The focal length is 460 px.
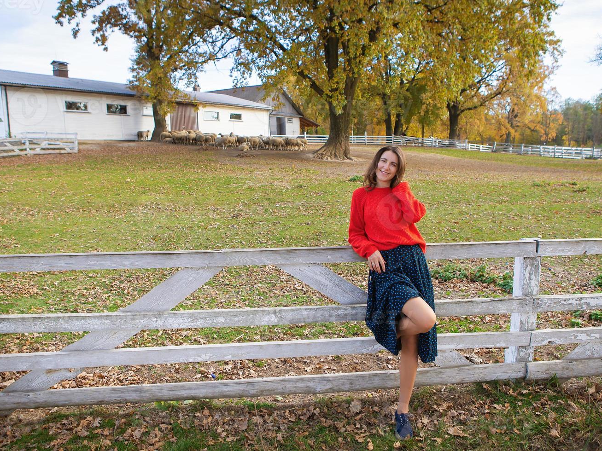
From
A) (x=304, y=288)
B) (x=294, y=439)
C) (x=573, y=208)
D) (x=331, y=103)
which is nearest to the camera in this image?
(x=294, y=439)

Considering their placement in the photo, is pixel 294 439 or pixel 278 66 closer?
pixel 294 439

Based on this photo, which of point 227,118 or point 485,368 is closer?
point 485,368

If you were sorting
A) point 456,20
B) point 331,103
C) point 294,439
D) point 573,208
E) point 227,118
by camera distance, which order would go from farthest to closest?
point 227,118 → point 331,103 → point 456,20 → point 573,208 → point 294,439

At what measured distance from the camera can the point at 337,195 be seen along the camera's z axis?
14205mm

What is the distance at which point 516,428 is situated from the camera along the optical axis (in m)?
3.56

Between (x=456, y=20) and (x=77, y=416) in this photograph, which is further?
(x=456, y=20)

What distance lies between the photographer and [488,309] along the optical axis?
151 inches

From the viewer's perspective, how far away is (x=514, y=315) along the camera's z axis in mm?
3945

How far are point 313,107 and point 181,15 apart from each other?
39595 millimetres

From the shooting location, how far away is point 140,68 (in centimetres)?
2824

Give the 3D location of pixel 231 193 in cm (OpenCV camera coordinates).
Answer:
(-217, -99, 1448)

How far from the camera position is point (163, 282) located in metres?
3.64

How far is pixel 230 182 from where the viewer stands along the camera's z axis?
16425 mm

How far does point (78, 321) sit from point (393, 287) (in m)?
2.42

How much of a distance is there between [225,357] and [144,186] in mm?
12977

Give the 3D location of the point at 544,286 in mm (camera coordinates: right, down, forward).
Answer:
(3616, 912, 6765)

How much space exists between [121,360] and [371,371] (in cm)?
232

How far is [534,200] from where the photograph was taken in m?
13.5

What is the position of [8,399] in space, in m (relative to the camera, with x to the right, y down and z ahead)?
(-2.31, 1.37, 3.65)

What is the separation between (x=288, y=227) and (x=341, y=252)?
6.82m

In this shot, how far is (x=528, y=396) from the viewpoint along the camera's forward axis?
12.9ft

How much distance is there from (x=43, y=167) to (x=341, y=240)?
15.6m
